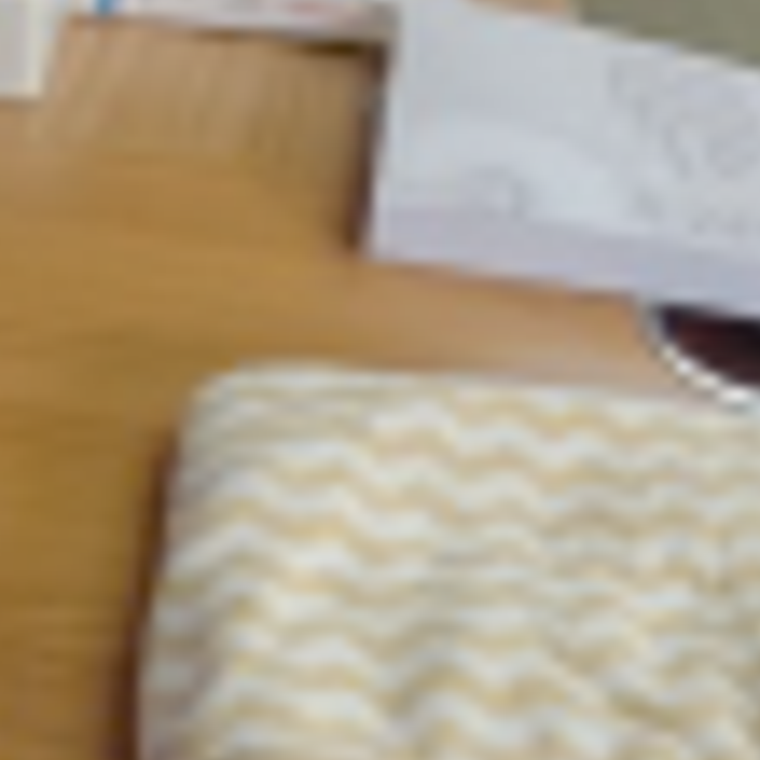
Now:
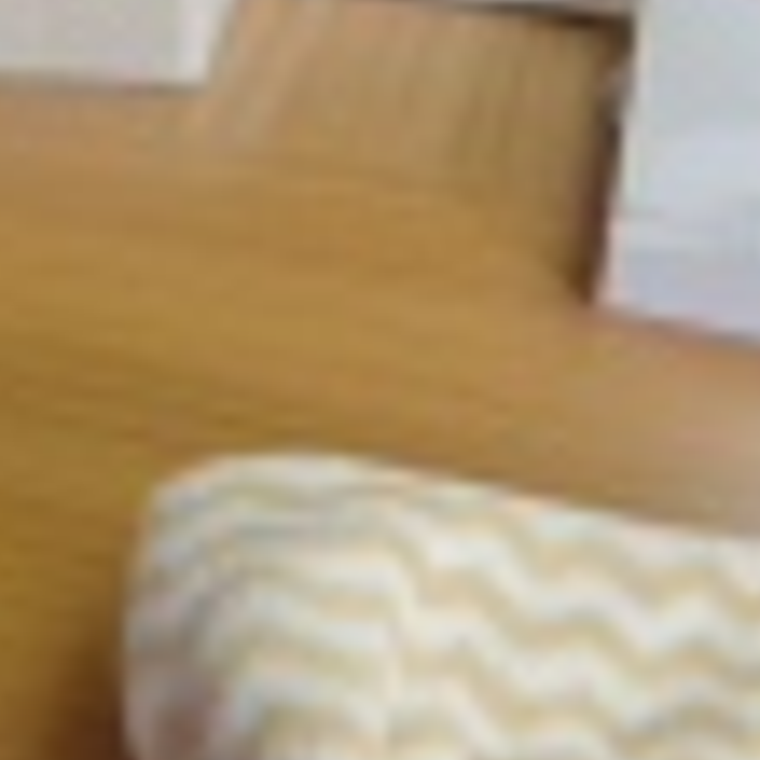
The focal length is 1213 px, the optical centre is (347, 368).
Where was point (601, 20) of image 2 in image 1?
[364, 46]
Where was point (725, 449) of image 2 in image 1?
[469, 351]
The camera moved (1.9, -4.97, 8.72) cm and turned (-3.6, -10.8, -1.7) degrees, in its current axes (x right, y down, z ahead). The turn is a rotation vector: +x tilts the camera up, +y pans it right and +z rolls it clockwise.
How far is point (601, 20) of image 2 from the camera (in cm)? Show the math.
Same point in image 1: (364, 46)
Lens distortion: too large to triangulate
Depth ≈ 47.3 cm
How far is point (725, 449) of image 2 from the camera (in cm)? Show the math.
Same point in image 1: (469, 351)
Lens distortion: too large to triangulate
Depth ≈ 30.5 cm
